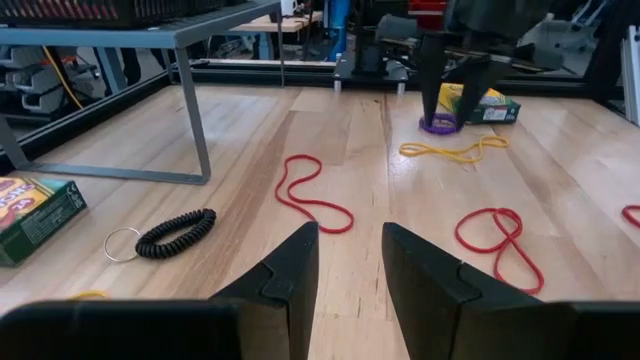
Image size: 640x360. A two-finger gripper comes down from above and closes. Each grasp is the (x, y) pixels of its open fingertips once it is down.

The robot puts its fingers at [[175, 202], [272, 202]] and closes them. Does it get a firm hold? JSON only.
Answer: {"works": false, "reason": "misses"}

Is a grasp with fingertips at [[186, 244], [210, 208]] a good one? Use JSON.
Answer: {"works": false, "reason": "finger_hits_object"}

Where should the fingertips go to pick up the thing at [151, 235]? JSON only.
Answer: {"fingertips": [[124, 234], [233, 234]]}

